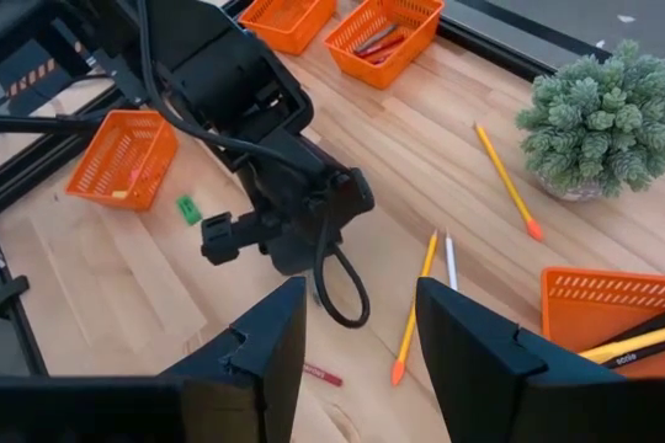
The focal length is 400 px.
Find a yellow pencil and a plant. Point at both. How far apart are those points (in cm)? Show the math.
Yellow pencil: at (398, 369), depth ≈ 40.6 cm
Plant: at (600, 121), depth ≈ 34.7 cm
Difference in the image plane ≈ 29.2 cm
Depth difference = 40.6 − 34.7 = 5.9 cm
Straight-line distance = √(difference in the image plane² + depth difference²) = √(29.2² + 5.9²) = 29.8 cm
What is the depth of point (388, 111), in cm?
57.2
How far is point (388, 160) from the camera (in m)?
0.534
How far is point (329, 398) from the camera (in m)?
0.412
